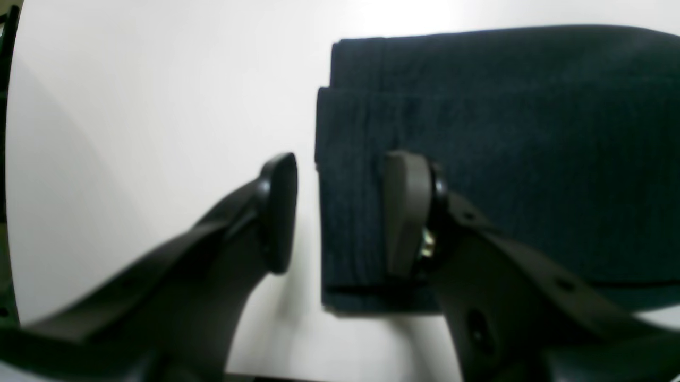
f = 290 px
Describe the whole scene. A dark cloth is folded in layers on a plain white surface and runs off the right side of the picture. Two out-of-focus black gripper fingers reach up from the bottom edge. A dark strip of something else shows along the far left edge.
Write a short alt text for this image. Black gripper fingers near folded dark fabric on a white surface.
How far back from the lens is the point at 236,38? 15.6 centimetres.
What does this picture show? A dark, folded piece of fabric lies on a white surface, with the blurry dark jaws of a gripper in front of it.
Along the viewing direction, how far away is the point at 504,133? 12.8 centimetres.
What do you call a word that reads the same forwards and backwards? A palindrome
